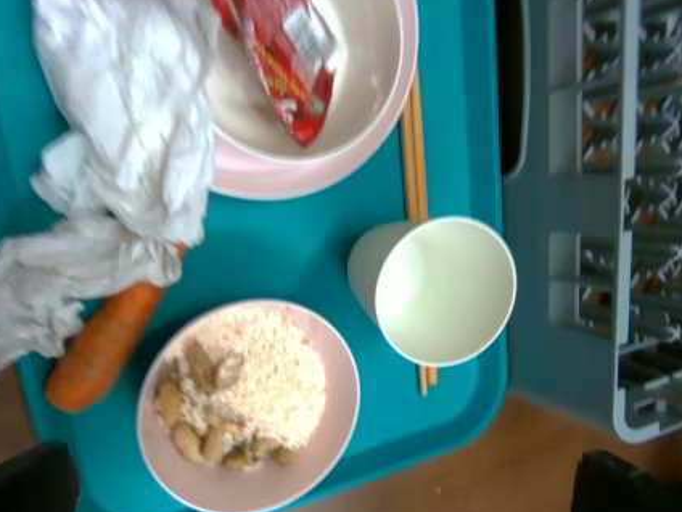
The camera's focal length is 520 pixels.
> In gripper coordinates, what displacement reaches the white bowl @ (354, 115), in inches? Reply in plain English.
It's 0.6 in to the right, 1.2 in up and 8.7 in forward.
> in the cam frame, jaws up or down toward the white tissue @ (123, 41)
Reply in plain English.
Move the hand up.
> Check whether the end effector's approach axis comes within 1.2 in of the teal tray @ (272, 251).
no
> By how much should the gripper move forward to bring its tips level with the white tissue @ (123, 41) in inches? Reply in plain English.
6.3 in or so.
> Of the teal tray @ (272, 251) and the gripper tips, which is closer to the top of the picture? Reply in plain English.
The teal tray @ (272, 251) is nearer the top of the picture than the gripper tips.
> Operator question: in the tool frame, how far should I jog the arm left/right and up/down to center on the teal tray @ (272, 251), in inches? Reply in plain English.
The in-plane displacement from the gripper axis to the teal tray @ (272, 251) amounts to 1.3 in to the left and 1.9 in down.
